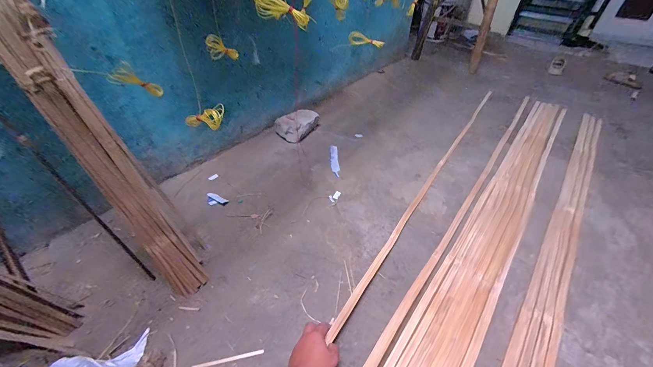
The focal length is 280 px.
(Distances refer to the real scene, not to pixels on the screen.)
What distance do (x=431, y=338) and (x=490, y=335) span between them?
0.462ft

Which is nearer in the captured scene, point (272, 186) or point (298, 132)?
point (272, 186)

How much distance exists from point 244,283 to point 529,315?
73.0 cm

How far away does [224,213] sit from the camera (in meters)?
0.928

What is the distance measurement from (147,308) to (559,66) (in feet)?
9.094

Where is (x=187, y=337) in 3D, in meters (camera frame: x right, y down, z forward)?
(-0.326, 0.361, 0.644)

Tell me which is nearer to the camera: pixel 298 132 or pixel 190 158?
pixel 190 158

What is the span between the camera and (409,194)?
40.68 inches

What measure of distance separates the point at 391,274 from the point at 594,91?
192.3cm

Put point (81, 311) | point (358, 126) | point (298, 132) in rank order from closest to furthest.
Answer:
point (81, 311), point (298, 132), point (358, 126)

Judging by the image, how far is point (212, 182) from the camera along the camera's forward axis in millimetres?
1031

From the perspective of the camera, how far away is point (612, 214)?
934 millimetres

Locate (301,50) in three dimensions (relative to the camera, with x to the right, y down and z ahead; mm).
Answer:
(-106, -572, 1181)

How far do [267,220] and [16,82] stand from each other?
0.631m

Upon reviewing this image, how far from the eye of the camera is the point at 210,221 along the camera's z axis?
2.928 feet

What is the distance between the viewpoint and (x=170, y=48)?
0.751 meters

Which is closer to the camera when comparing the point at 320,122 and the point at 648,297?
the point at 648,297

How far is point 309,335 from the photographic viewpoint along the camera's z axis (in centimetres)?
55.7

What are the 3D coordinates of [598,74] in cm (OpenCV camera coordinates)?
(185.5, -74.0, 187.7)

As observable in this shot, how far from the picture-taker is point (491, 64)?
2.014m

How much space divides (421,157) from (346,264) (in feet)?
2.116

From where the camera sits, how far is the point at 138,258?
77.3cm

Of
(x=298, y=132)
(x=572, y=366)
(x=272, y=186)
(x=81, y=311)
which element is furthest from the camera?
(x=298, y=132)
